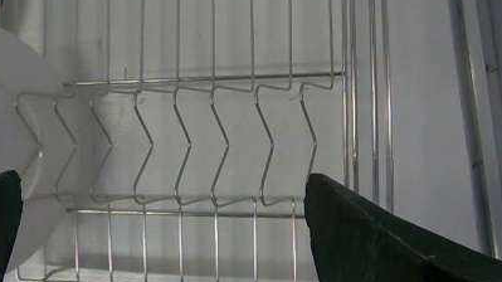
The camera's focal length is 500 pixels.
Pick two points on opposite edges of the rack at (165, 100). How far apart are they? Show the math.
Real size ≈ 27.6 cm
Edges: (19, 100), (390, 100)
Size in pixels = 390 − 19 = 371 px
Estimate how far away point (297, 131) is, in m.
0.394
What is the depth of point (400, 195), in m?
0.376
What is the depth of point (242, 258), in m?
0.403
